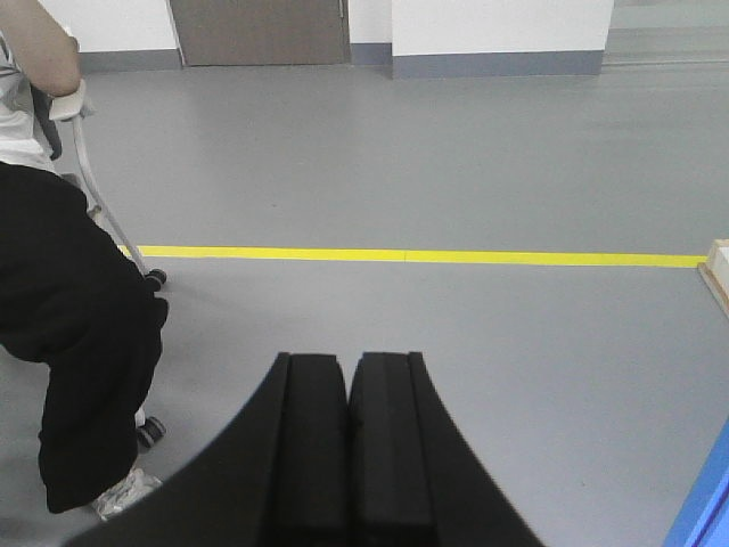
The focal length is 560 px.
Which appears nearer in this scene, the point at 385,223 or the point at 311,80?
the point at 385,223

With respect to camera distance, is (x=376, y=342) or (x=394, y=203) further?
(x=394, y=203)

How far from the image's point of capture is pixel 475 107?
2.431 meters

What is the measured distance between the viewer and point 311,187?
1.970 meters

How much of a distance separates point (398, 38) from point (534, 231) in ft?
4.656

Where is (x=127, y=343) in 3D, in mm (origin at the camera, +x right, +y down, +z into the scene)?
(-324, 138, 823)

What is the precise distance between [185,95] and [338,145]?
101.3cm

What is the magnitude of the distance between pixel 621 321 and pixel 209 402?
973 mm

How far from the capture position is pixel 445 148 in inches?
84.18

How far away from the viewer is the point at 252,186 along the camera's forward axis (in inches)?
79.01

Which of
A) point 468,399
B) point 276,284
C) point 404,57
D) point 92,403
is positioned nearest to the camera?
point 92,403

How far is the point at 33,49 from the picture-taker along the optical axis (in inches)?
38.74

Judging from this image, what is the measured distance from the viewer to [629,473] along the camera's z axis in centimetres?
103.6

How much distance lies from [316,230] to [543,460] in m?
0.948

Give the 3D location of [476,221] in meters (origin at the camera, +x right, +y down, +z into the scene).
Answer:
(0.390, -0.084, 1.734)

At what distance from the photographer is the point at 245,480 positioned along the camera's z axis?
0.268 ft

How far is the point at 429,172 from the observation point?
6.579 feet

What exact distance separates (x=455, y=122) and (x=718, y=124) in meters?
0.981

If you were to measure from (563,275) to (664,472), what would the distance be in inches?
22.68

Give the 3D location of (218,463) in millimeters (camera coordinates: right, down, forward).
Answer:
(-20, 33, 86)

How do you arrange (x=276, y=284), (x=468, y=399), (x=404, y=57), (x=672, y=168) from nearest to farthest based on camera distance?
(x=468, y=399)
(x=276, y=284)
(x=672, y=168)
(x=404, y=57)

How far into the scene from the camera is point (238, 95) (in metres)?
2.740
